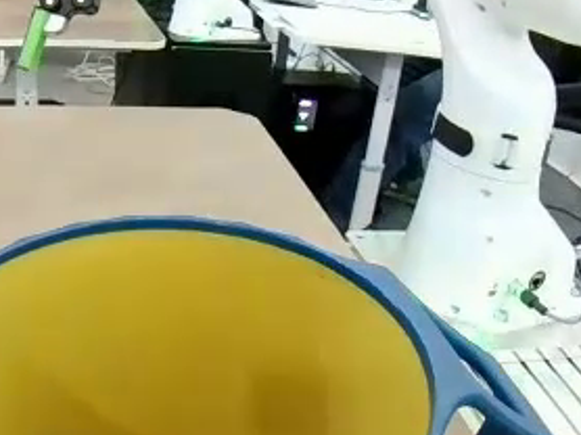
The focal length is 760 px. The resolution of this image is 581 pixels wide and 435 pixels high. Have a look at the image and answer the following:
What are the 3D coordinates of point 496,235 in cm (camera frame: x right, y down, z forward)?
(19.9, 1.5, 71.2)

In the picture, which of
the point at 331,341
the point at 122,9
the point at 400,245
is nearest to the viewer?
the point at 331,341

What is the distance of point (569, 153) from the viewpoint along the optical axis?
320.9 cm

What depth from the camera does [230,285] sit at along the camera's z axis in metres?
0.130

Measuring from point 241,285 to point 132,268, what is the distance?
0.019 m

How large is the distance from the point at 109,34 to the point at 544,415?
1.293 m

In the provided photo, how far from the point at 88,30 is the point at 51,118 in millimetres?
996

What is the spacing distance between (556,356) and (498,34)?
319mm

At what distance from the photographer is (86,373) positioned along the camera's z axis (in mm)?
131

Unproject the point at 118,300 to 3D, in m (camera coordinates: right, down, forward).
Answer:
(-0.030, 0.014, 0.129)

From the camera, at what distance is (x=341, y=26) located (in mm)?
1925

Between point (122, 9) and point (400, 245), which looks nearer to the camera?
point (400, 245)

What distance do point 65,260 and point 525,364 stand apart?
661 mm

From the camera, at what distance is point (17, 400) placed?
0.394 feet

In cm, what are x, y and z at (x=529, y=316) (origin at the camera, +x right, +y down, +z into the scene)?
(24.6, 9.6, 74.2)

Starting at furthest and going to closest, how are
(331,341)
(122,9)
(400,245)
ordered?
(122,9) > (400,245) > (331,341)

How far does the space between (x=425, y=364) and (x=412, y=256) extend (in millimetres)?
665

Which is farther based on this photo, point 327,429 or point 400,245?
point 400,245

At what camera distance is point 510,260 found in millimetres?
725

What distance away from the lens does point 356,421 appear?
0.397 feet

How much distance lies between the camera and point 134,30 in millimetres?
1692

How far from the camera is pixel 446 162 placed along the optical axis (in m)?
0.716
